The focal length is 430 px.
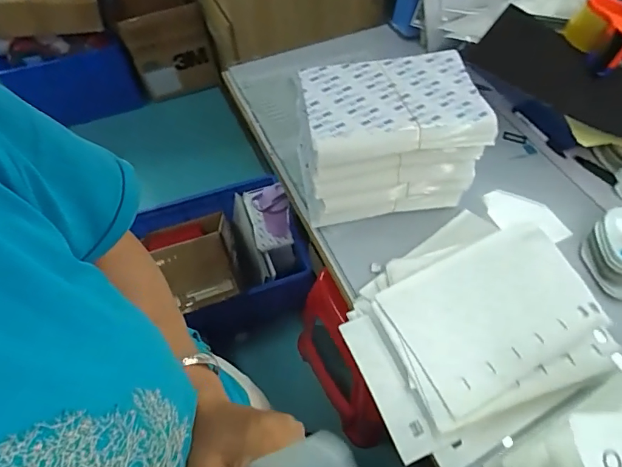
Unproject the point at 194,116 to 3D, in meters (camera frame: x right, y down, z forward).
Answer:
(-0.469, -0.475, 1.760)

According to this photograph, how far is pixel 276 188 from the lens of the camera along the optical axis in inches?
43.83

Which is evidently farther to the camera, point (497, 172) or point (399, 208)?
point (497, 172)

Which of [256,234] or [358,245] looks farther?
[256,234]

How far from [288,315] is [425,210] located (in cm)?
75.2

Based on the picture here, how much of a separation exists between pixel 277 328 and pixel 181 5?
1.159m

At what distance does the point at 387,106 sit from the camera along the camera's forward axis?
53.0 cm

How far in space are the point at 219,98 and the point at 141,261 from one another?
1.549 m

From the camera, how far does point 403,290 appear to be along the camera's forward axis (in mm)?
552

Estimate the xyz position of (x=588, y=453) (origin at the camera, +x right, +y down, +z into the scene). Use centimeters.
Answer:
(20.8, 16.5, 31.7)

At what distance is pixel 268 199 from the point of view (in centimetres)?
111.7

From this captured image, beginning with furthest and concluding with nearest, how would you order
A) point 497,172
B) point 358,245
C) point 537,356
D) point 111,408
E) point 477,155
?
point 497,172
point 358,245
point 477,155
point 537,356
point 111,408

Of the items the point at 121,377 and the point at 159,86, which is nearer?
the point at 121,377

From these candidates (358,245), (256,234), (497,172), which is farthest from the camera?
(256,234)

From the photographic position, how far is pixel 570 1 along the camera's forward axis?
2.502 ft

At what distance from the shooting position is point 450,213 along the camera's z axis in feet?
2.108

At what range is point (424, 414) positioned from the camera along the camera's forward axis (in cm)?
48.1

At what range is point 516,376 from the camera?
488 mm

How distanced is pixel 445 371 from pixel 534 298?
0.151 meters

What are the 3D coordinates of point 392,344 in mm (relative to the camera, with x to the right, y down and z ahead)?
(99, 135, 523)

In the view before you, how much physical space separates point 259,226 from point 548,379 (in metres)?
0.889

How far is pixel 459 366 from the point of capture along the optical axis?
0.498m

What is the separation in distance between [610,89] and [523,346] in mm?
462
